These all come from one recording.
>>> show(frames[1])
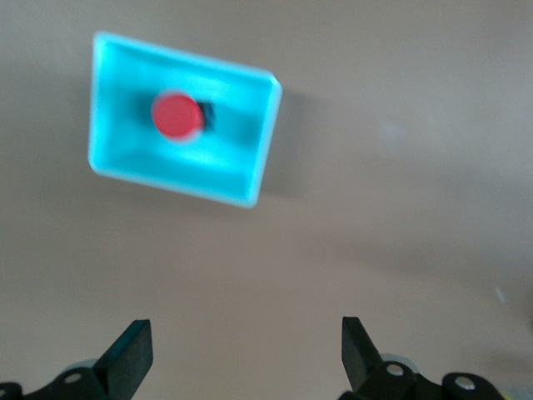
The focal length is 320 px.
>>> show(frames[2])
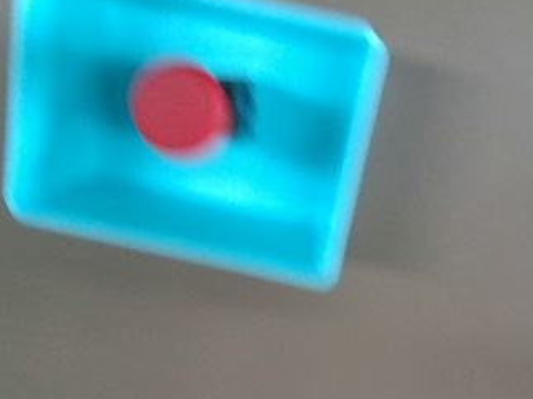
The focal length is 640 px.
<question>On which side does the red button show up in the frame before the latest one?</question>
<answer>Left.</answer>
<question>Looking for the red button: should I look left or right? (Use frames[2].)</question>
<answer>Left.</answer>
